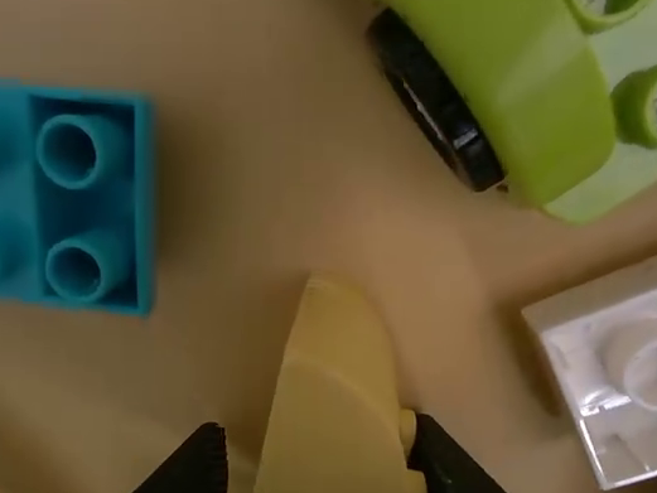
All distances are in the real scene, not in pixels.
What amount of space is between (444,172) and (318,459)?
50 millimetres

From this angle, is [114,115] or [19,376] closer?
[114,115]

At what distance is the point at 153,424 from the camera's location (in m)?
0.101

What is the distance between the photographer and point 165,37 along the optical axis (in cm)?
8.1

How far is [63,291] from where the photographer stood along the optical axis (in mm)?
72

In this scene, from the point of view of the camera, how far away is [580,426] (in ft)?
0.271

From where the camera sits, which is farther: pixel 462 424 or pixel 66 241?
pixel 462 424

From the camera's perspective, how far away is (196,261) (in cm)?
9.1

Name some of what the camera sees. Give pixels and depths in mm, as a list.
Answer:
- yellow block (328, 465): 63 mm

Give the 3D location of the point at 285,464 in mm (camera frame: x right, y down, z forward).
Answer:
(-6, 29, 64)

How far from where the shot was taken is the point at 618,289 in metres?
0.080

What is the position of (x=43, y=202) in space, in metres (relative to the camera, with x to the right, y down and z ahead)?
(-0.043, -0.007, 0.072)

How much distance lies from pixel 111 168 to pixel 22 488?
8.3cm

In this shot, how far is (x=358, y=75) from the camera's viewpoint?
80mm

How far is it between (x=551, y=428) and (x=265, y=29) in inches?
3.51

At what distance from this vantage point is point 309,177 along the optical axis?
0.085 metres

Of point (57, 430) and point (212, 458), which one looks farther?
point (57, 430)

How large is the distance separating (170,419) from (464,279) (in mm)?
66
